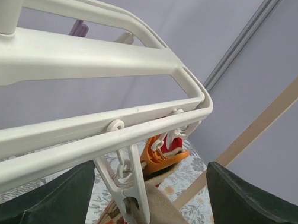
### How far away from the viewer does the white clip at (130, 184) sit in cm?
~16.4 centimeters

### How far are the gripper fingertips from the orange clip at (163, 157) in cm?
~6.0 centimeters

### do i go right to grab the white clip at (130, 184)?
no

